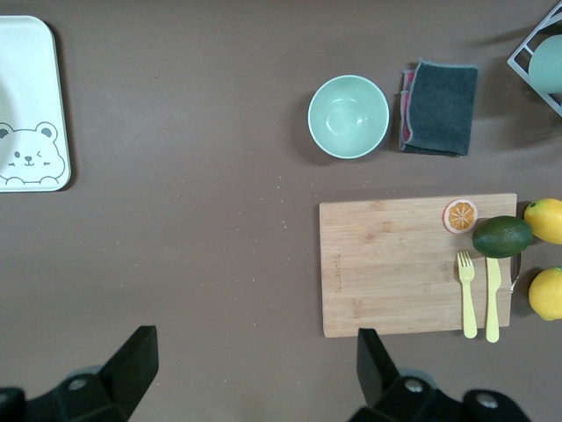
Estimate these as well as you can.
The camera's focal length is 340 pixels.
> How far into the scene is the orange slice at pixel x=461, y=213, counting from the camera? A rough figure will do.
557mm
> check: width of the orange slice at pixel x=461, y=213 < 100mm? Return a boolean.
True
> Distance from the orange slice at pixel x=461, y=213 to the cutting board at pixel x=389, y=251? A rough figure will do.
132mm
